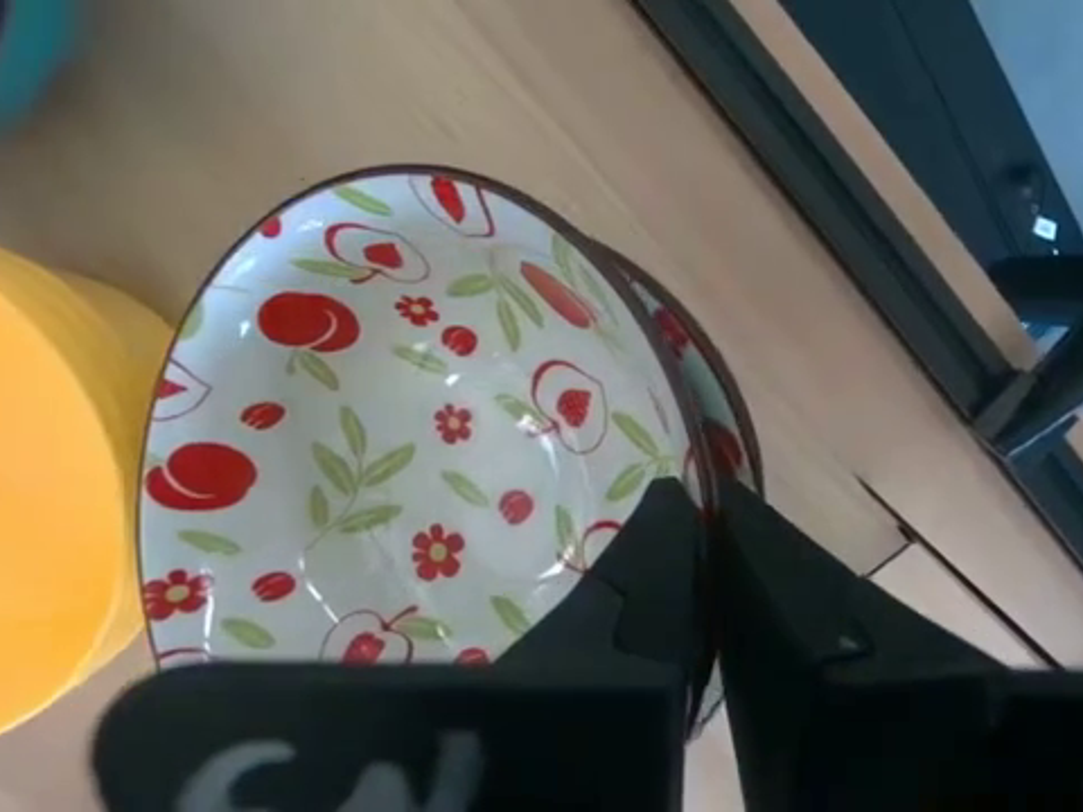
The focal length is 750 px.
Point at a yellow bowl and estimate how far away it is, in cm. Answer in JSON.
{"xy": [34, 348], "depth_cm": 15.7}
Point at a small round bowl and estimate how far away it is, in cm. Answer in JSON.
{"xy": [420, 427], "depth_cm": 15.1}
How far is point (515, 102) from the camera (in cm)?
22.0
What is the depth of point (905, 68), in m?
0.54
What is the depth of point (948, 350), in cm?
23.1
